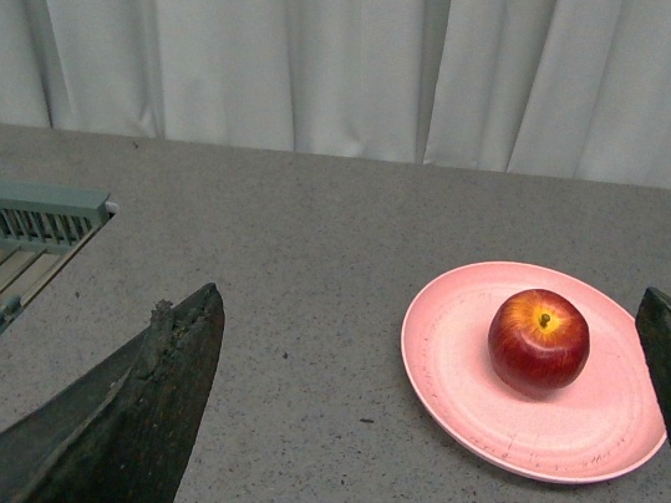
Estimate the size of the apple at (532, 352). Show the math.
True size ≈ 8.3 cm
Endpoints: (513, 388), (563, 297)
Size in the image = √((563 - 513)² + (388 - 297)²) = 104 px
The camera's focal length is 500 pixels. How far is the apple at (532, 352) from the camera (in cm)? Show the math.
Depth = focal length · true size / size in the image = 500 · 8.3 / 104 = 39.9 cm
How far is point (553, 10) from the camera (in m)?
0.61
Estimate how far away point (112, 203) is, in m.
0.63
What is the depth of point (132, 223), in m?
0.59
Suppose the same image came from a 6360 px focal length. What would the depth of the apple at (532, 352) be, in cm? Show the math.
Depth = focal length · true size / size in the image = 6360 · 8.3 / 104 = 507.6 cm
